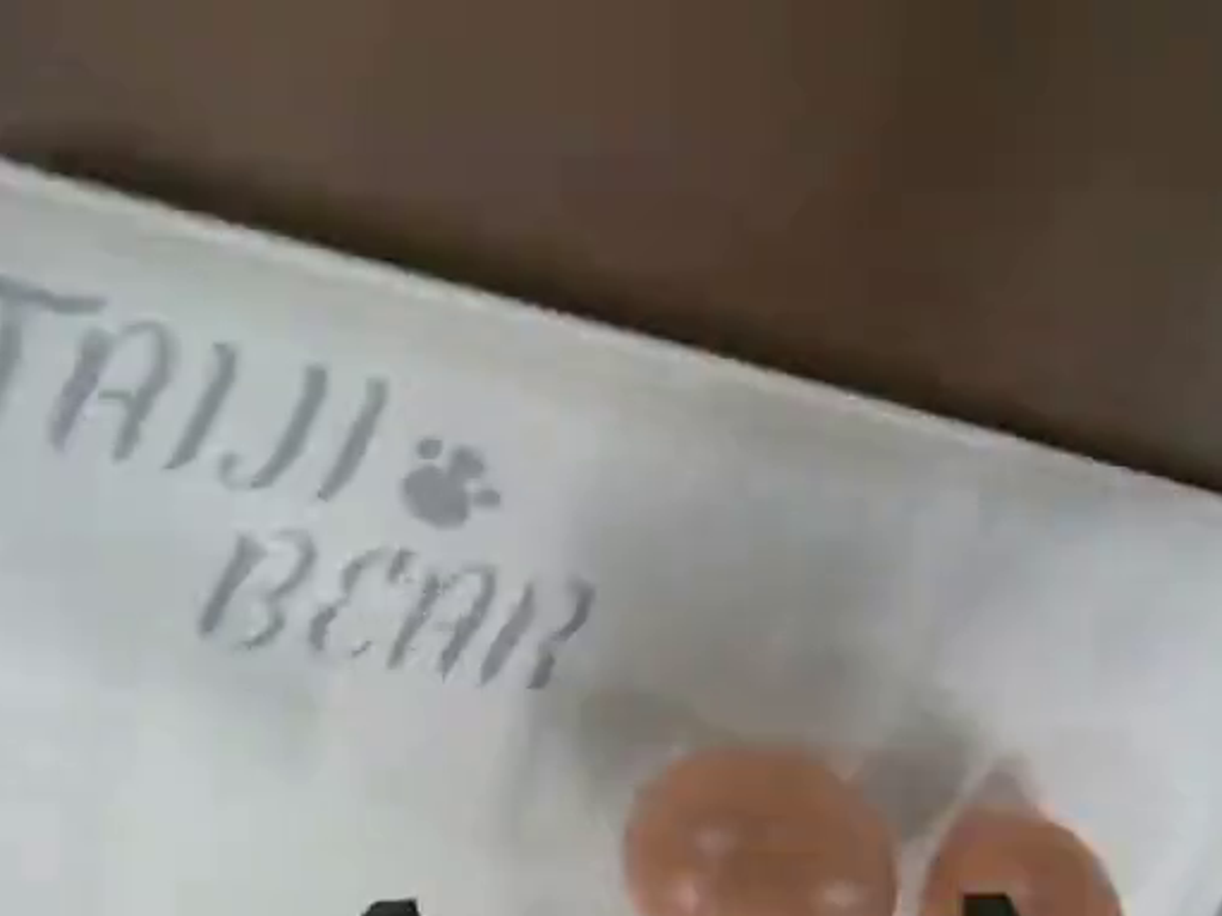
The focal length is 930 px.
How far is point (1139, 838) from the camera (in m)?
0.220
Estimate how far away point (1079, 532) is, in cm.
18.8
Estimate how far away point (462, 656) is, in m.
0.174
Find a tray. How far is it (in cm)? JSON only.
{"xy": [257, 436], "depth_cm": 15.3}
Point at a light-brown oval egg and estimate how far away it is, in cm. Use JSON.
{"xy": [761, 871], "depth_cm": 16.2}
